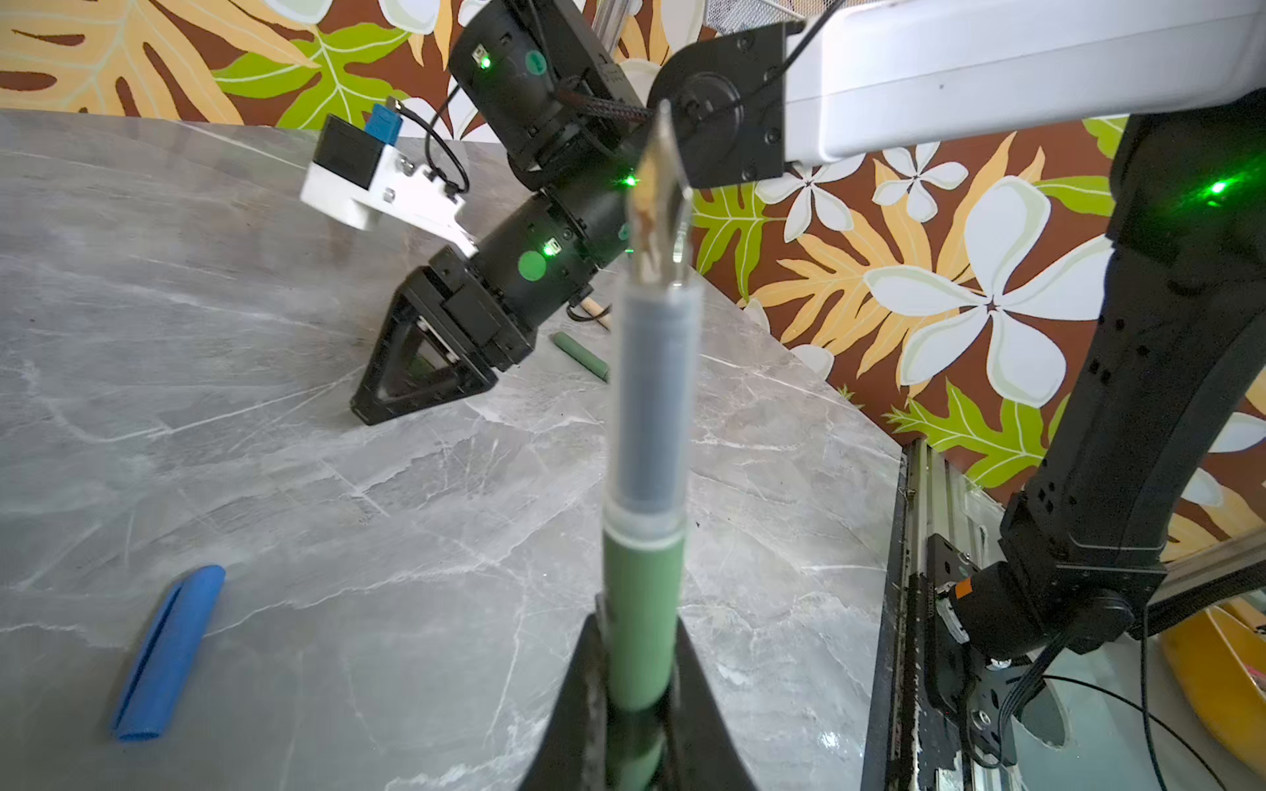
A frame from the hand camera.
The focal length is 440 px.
### Can I get the width of the blue plastic cap near (169, 649)? Report lengths in millimetres. Roughly is fine. Number only.
21

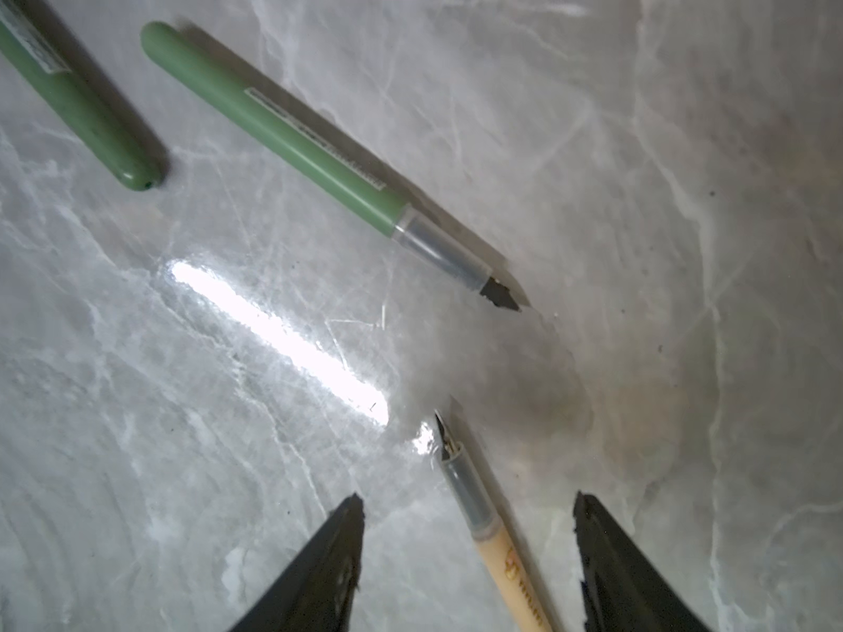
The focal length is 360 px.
### Can I get the width of the dark green pen near (240, 101)? Report lengths in millimetres. Roughly is fine. Number only.
10

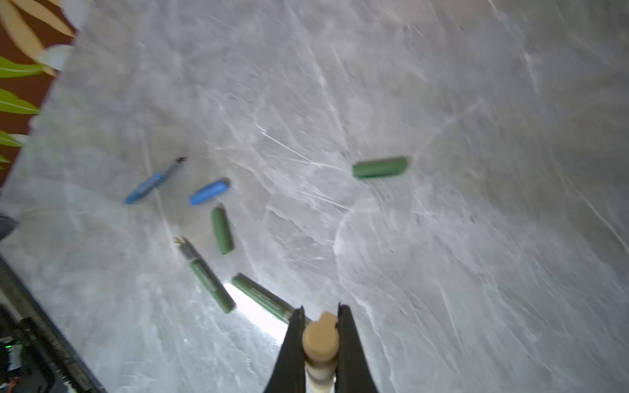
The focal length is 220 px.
### Can I get the width of the tan cap near (319, 339)? Report lengths in millimetres. Roughly is fine. Number only.
12

